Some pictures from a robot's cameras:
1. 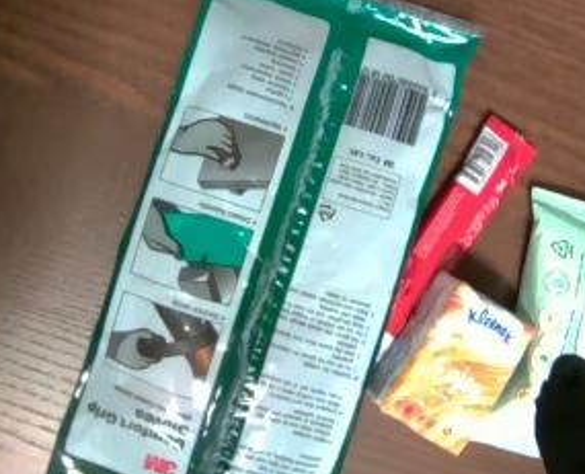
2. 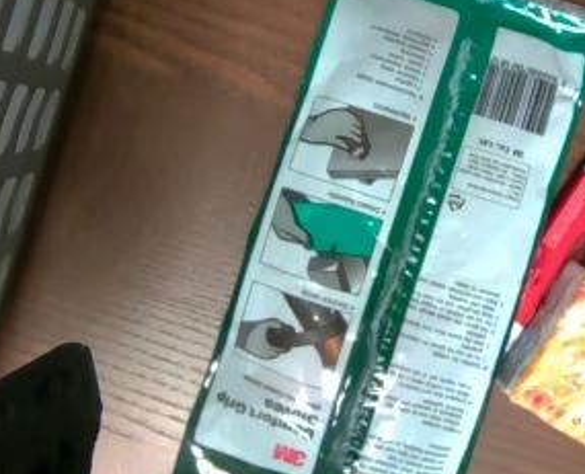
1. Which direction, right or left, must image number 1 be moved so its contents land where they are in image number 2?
Right.
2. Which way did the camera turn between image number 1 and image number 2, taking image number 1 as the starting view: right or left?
Left.
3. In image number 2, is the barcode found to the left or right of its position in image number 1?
Right.
